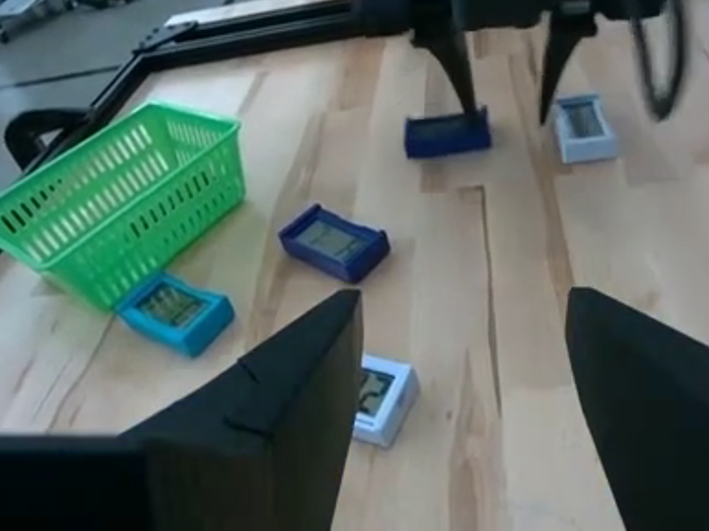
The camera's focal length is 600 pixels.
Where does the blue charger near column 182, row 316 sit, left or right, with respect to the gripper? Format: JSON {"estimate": "left"}
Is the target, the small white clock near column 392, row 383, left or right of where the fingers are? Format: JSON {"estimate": "left"}
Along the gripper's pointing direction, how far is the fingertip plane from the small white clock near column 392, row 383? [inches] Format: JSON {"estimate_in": 5.0}
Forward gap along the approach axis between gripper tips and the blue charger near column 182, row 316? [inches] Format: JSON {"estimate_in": 7.6}
